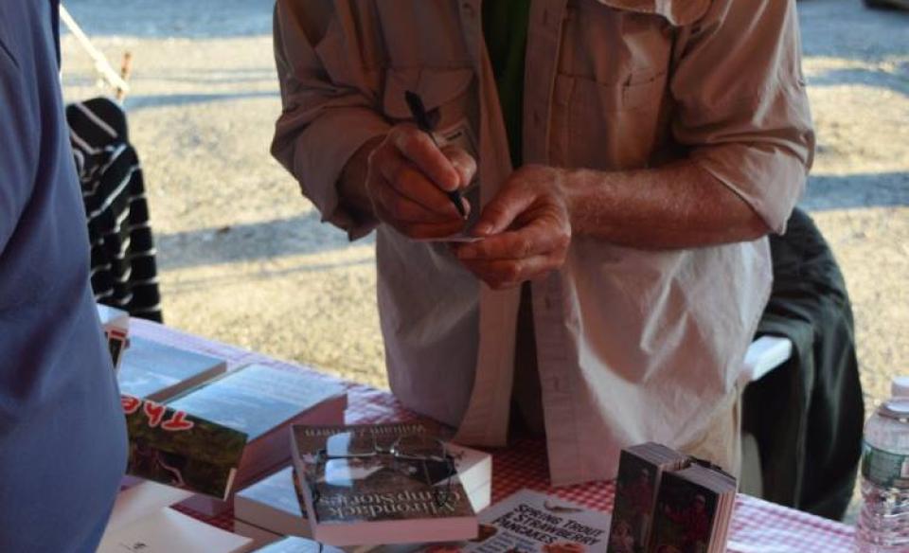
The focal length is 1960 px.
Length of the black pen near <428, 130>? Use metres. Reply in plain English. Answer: 0.14 meters end to end.
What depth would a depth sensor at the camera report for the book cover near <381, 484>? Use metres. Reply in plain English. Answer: 1.84 meters.
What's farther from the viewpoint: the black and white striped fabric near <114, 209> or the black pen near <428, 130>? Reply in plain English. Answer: It would be the black and white striped fabric.
